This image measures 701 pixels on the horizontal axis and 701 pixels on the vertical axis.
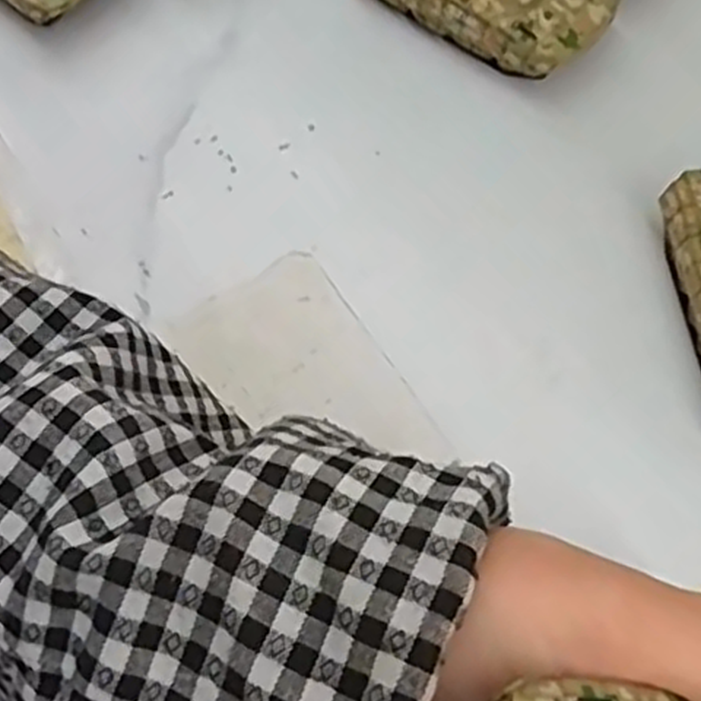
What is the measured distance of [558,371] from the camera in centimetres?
29.0

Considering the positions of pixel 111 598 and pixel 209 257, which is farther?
pixel 209 257

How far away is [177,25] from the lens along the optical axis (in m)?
0.329

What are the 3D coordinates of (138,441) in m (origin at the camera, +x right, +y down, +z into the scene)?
(-0.046, 0.020, 0.180)

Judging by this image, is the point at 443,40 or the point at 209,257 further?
the point at 443,40

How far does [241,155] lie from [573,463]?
0.155m

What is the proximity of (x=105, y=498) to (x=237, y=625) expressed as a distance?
38mm

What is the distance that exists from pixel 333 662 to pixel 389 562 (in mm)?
20

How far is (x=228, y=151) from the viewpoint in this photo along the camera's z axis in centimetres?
31.0

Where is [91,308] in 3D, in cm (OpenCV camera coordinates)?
(-6.7, -1.1, 21.8)

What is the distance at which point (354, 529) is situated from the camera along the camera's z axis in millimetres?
160

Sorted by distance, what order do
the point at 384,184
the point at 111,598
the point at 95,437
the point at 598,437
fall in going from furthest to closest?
the point at 384,184, the point at 598,437, the point at 95,437, the point at 111,598

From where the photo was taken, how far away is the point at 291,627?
0.504ft

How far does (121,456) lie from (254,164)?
0.162m

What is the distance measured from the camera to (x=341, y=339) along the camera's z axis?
11.35 inches

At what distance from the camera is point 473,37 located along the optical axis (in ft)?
1.042

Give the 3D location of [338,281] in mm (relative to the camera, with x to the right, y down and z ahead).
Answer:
(-5, -23, 296)

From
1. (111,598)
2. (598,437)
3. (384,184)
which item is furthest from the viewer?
(384,184)

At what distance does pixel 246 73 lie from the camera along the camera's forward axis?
1.058ft

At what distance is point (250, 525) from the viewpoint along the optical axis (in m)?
0.160

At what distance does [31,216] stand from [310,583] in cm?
19.0

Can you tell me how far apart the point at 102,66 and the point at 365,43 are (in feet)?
0.326

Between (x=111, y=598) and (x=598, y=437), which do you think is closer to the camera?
(x=111, y=598)
